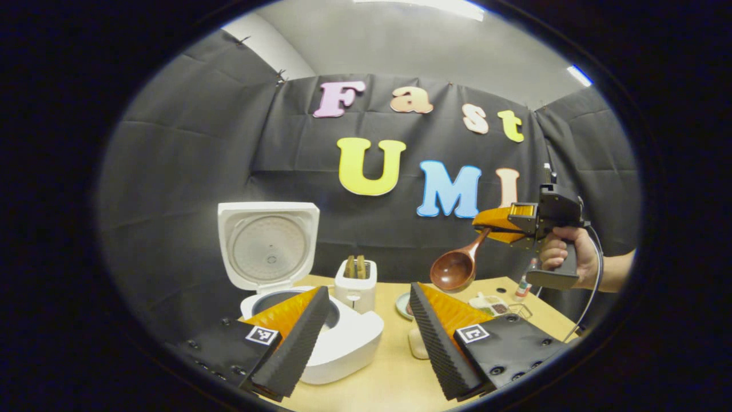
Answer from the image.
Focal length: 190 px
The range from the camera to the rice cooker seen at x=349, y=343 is 9.4 inches.
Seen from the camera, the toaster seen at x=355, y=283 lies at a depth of 21.3 inches.
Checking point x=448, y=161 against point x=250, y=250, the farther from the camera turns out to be point x=448, y=161.
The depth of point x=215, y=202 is 26.3 inches.
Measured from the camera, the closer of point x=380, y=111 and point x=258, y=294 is point x=258, y=294.
